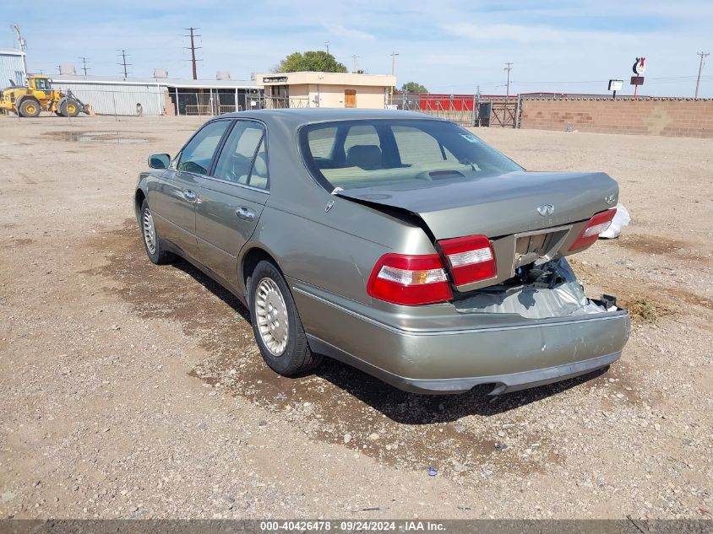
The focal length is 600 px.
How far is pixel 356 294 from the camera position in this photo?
2.98 m

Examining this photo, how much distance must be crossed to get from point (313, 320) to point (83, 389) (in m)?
1.57

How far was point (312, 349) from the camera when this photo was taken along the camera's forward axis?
348cm

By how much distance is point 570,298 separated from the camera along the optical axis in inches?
137

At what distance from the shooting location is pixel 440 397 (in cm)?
362

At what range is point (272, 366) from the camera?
12.6 feet

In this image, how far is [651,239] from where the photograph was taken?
7517mm

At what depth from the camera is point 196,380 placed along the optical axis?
382 centimetres

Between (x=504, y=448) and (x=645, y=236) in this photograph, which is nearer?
(x=504, y=448)

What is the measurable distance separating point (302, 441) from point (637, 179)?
12218 millimetres

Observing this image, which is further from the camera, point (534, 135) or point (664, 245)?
point (534, 135)

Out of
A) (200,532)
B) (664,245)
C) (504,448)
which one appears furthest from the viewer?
(664,245)

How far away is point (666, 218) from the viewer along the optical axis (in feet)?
28.9

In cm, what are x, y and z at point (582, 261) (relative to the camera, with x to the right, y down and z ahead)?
(242, -5, 642)

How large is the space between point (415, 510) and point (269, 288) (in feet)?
5.41

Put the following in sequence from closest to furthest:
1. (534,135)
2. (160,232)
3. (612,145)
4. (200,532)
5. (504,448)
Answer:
(200,532), (504,448), (160,232), (612,145), (534,135)

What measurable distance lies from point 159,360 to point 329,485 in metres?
1.81

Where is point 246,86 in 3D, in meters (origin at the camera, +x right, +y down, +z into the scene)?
(-11.85, -19.42, 64.38)

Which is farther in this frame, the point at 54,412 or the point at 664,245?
the point at 664,245

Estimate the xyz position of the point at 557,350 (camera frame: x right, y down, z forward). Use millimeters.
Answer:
(1021, 426, 3050)

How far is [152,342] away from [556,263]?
288cm

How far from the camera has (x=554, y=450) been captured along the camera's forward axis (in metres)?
3.11

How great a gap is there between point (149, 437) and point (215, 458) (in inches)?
17.3
